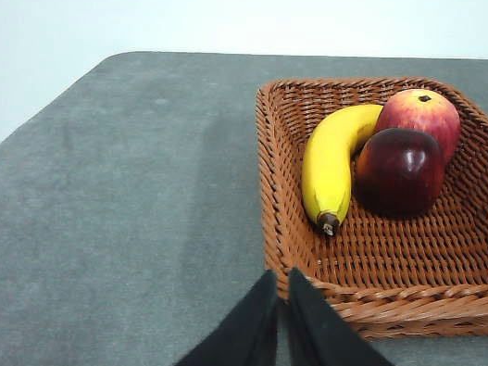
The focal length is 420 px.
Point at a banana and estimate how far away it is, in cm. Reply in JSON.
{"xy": [343, 132], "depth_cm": 34.7}
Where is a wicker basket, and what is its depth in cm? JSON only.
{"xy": [481, 265], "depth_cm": 27.9}
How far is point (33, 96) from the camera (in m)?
0.733
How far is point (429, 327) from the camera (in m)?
0.231
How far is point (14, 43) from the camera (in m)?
0.678
